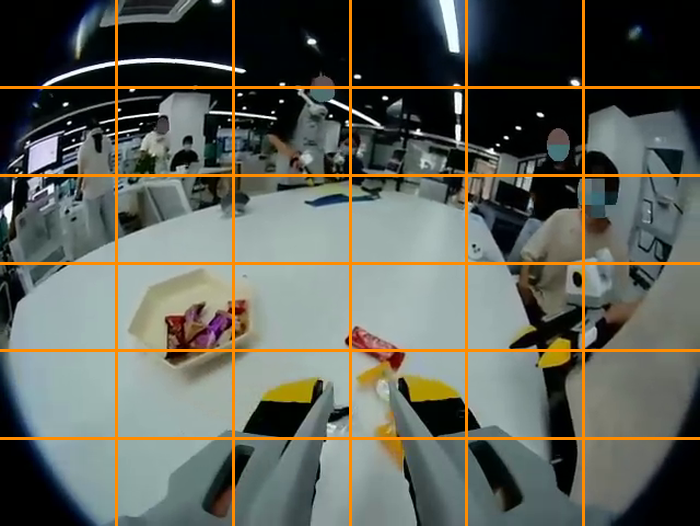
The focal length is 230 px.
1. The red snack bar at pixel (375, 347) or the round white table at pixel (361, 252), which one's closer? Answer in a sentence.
Of the two, the round white table at pixel (361, 252) and the red snack bar at pixel (375, 347), the one nearest the camera is the red snack bar.
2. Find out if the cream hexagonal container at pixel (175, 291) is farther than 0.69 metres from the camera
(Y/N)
N
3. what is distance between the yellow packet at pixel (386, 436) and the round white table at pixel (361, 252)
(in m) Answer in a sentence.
The yellow packet at pixel (386, 436) and the round white table at pixel (361, 252) sit about 0.467 metres from each other.
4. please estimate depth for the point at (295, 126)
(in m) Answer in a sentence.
The photo places the point at (295, 126) at a depth of 1.165 metres.
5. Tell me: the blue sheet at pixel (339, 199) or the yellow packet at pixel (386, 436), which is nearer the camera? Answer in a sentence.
Of the blue sheet at pixel (339, 199) and the yellow packet at pixel (386, 436), the one in front from the camera's view is the yellow packet.
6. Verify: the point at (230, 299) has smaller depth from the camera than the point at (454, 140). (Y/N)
Y
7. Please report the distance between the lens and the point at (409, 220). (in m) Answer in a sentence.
Relative to the camera, the point at (409, 220) sits at a depth of 1.007 metres.
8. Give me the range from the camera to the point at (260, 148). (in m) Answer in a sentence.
The depth at the point at (260, 148) is 4.446 metres.
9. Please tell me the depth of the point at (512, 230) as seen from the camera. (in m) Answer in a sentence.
Looking through the camera, the point at (512, 230) is about 2.463 metres away.
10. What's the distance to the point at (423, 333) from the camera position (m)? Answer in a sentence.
From the viewpoint of this photo, the point at (423, 333) is 0.355 metres away.
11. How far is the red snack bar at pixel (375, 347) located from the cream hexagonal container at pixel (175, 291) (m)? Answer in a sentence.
Measured in 3D, the distance from the red snack bar at pixel (375, 347) to the cream hexagonal container at pixel (175, 291) is 0.343 metres.
